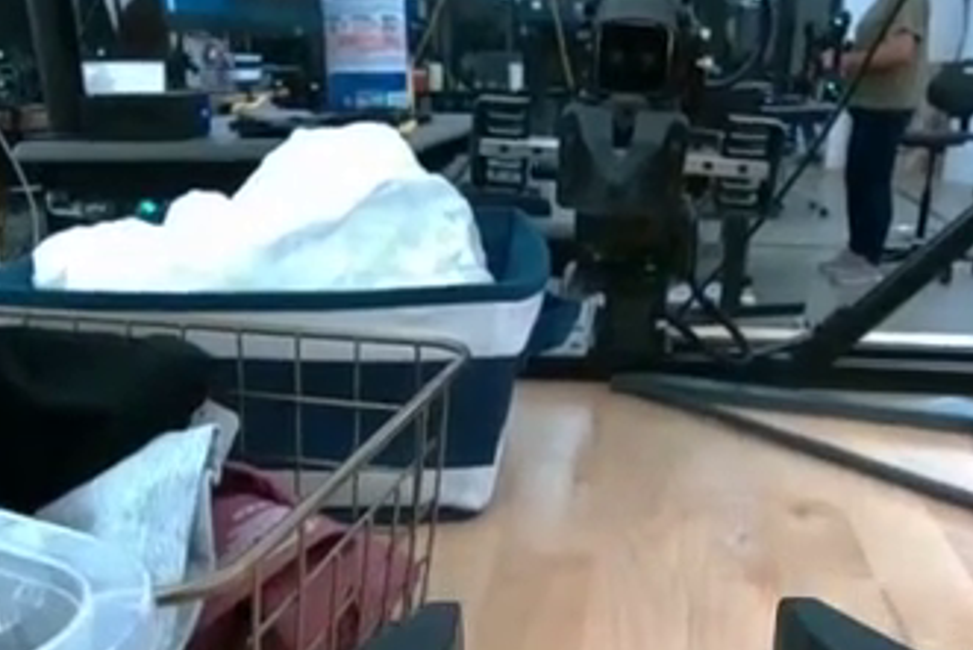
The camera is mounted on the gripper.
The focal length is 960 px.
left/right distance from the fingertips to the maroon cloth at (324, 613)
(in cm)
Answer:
8.6 cm to the left, roughly.
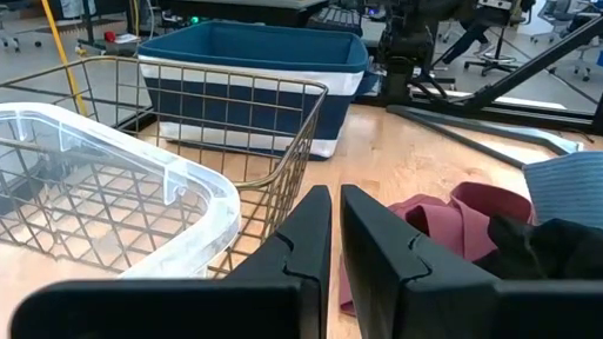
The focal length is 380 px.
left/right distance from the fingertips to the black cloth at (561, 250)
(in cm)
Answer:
15.8 cm to the right, roughly.
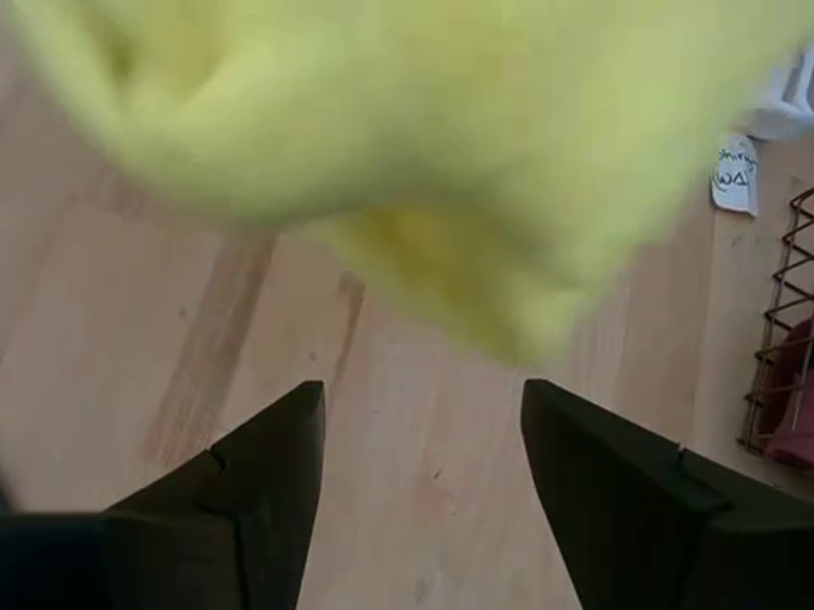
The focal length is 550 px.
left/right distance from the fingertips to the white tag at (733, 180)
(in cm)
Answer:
20.7 cm to the right, roughly.
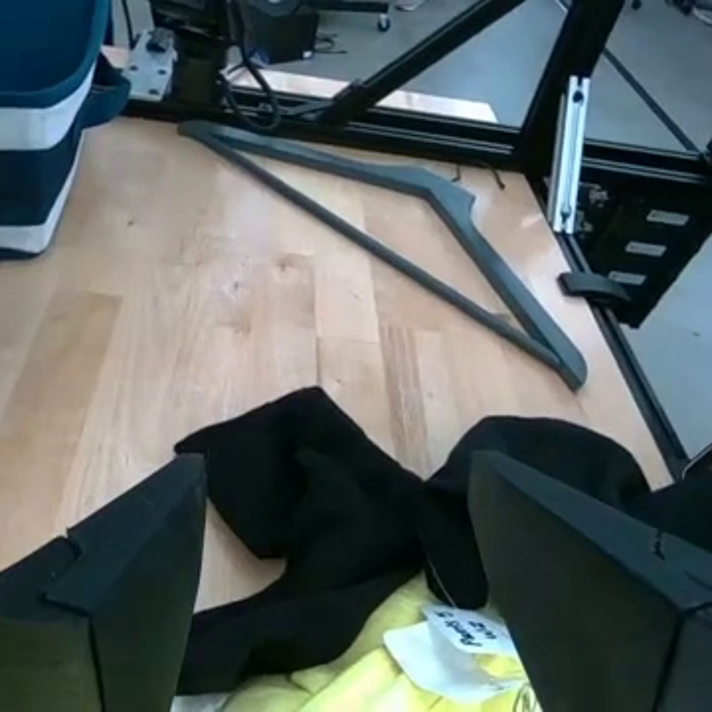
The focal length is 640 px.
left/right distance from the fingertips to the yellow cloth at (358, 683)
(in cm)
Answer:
2.0 cm to the right, roughly.
